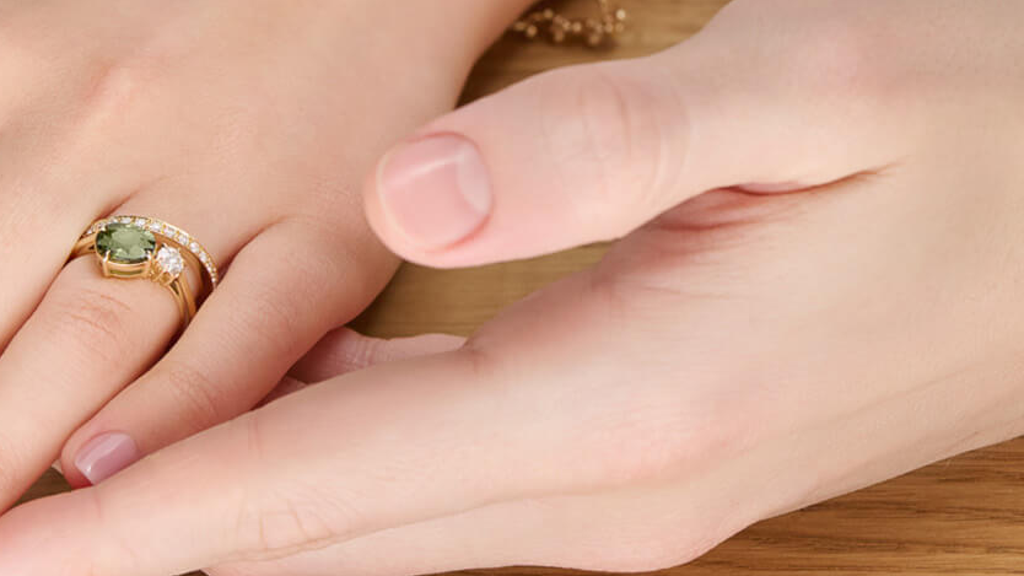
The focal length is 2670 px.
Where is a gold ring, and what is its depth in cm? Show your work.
Pixel: (147, 256)
Opposite edges: (84, 226), (216, 283)
Size in the image = √((216 - 84)² + (283 - 226)²) = 144 px
Real size ≈ 1.9 cm
Depth = focal length · real size / size in the image = 2670 · 1.9 / 144 = 35.2 cm
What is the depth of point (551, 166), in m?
0.28
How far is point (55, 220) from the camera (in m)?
0.36
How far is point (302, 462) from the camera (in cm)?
29.4
